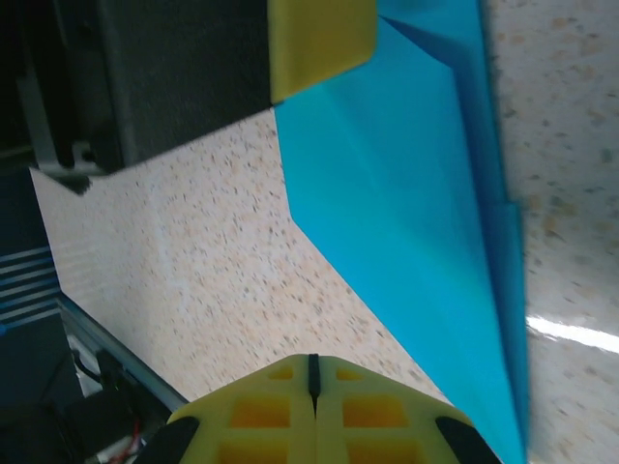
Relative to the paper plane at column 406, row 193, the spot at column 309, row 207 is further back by 3.6 centimeters.
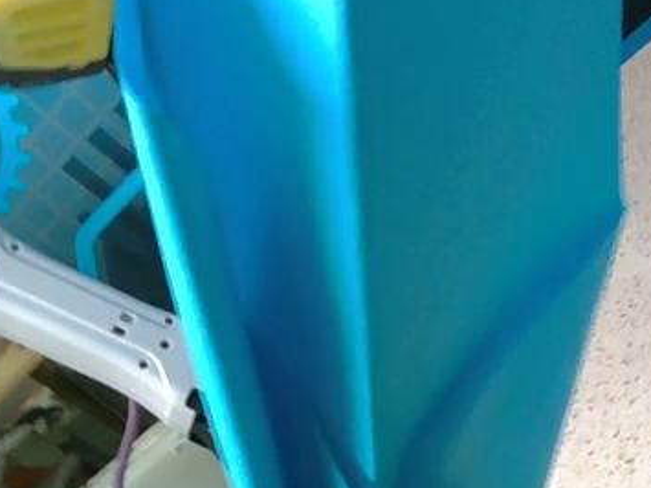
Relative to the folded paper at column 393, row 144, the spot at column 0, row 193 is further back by 67.7 centimeters.
